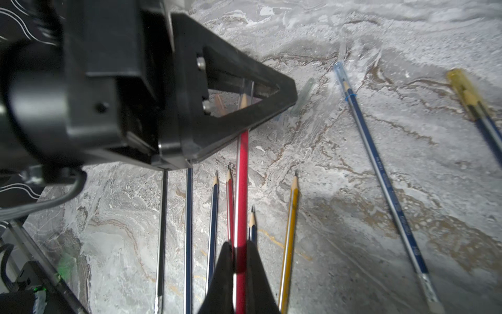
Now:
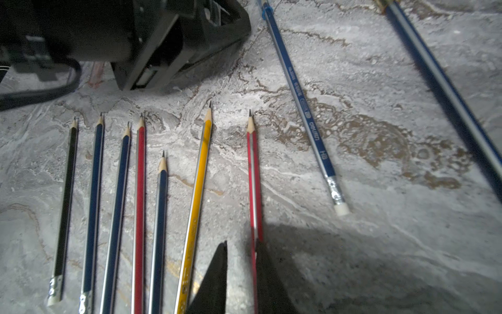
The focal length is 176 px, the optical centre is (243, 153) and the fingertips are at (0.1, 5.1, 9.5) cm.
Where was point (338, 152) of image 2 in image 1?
[428, 247]
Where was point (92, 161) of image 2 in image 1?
[183, 198]
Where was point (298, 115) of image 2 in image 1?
[384, 202]
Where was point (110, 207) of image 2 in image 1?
[202, 245]
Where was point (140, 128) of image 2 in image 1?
[229, 180]
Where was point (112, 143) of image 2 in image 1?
[200, 186]
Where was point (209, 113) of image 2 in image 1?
[296, 181]
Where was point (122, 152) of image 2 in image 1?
[213, 198]
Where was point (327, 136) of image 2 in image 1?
[416, 229]
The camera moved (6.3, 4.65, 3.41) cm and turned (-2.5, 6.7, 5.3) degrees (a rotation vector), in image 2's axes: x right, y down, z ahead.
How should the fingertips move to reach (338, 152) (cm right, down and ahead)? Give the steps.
Match in image 1: (428, 247)
Lens distortion: small, but non-square pixels can throw off triangulation
Depth by eye ~ 11.0 cm
Right of the camera = (x - centre x) * depth / focal length = (338 - 243) * 11.0 / 176 = 5.9 cm
Down from the camera = (y - centre y) * depth / focal length = (152 - 153) * 11.0 / 176 = -0.1 cm
From the fingertips = (right, down, depth) - fingertips = (5.9, -0.1, 11.0) - (0.1, 5.1, 9.5) = (5.8, -5.2, 1.5) cm
Is that point where the fingertips would close? no
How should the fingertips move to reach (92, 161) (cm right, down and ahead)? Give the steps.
Match in image 1: (183, 198)
Lens distortion: small
With the camera's turn undone = (183, 198) rotated by (2.5, -6.7, -5.3) degrees = (164, 198)
Parallax in x = 164 - 92 = 72 px
Pixels from centre = 164 - 243 = -79 px
Depth = (focal length * move right - pixels from centre * move ahead) / parallax = (176 * 6.3 - (-79) * 3.41) / 72 = (1108.8 - (-269.39)) / 72 = 1378.19 / 72 = 19.1 cm
Right of the camera = (x - centre x) * depth / focal length = (92 - 243) * 19.1 / 176 = -16.4 cm
Down from the camera = (y - centre y) * depth / focal length = (161 - 153) * 19.1 / 176 = 0.9 cm
From the fingertips = (right, down, depth) - fingertips = (-16.4, 0.9, 19.1) - (0.1, 5.1, 9.5) = (-16.5, -4.2, 9.6) cm
Is that point where the fingertips would close? no
